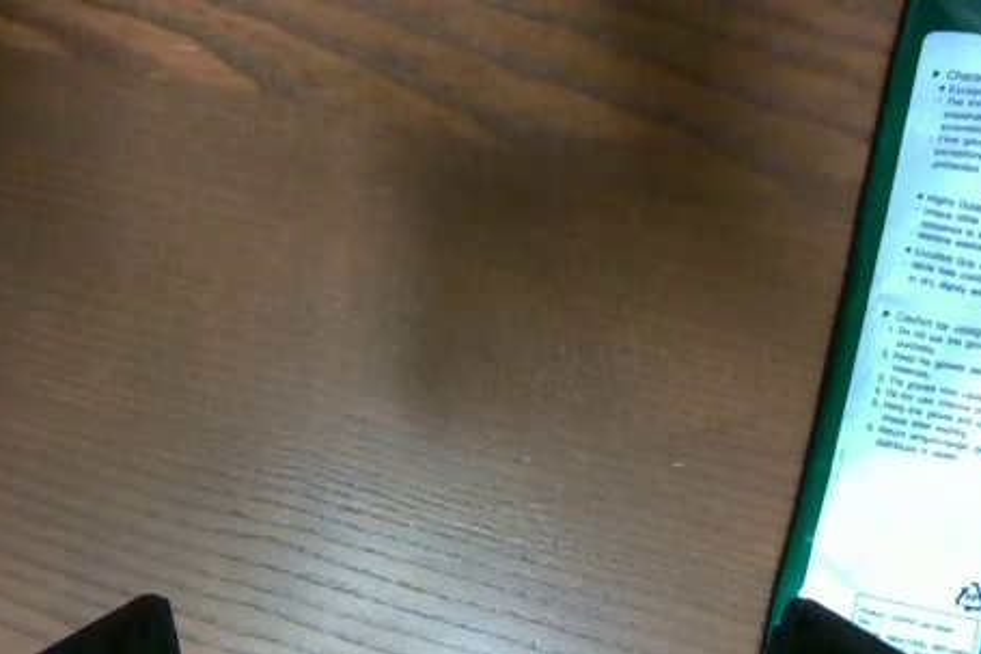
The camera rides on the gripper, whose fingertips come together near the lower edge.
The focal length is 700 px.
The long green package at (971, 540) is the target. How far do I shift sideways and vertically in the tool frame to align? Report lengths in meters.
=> Right by 0.139 m; down by 0.049 m.
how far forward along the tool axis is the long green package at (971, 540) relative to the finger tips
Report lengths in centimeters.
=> 8.3 cm.
